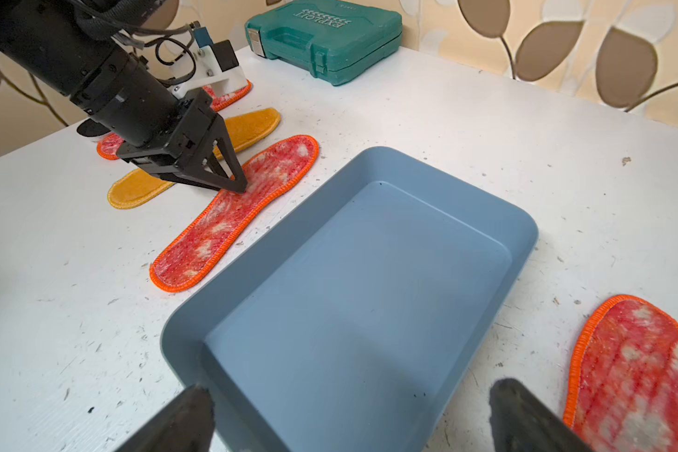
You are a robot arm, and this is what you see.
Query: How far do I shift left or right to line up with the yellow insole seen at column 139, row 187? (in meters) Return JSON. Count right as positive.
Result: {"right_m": -0.264}
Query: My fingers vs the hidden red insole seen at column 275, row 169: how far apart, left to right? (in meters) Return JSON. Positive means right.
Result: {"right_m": -0.092}
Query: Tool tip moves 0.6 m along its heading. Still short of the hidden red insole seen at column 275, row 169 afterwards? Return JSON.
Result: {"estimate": false}
